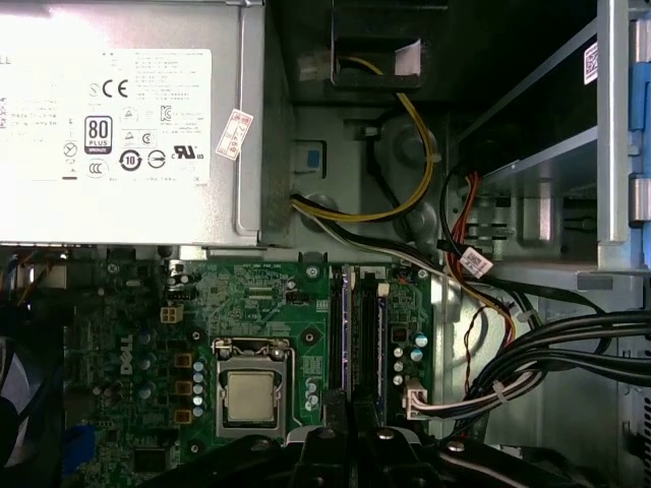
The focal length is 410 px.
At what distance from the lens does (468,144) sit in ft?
0.830

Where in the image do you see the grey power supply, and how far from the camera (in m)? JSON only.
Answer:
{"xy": [122, 123], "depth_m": 0.125}

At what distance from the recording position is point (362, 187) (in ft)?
0.909

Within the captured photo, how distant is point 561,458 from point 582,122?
209mm

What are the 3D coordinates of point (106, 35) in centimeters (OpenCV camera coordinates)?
(-6.8, -6.7, 12.5)

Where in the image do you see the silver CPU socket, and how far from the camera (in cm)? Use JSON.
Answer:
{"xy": [250, 393], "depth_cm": 25.9}

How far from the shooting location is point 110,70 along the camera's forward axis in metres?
0.125

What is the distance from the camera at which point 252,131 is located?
0.126 metres

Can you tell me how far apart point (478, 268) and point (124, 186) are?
15.3cm

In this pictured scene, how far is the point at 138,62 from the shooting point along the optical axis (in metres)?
0.125

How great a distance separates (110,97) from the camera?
0.411ft

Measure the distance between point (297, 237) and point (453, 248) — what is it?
0.102 metres

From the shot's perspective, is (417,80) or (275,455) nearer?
(275,455)

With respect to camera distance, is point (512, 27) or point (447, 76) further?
point (447, 76)

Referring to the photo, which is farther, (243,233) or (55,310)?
(55,310)

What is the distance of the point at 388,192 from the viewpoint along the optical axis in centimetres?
27.5

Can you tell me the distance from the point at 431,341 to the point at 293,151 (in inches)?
6.09

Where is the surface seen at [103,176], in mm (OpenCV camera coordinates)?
(-69, -22, 125)

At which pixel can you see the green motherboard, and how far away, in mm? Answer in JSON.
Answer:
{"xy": [254, 306], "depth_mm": 266}

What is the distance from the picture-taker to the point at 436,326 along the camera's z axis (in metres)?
0.275
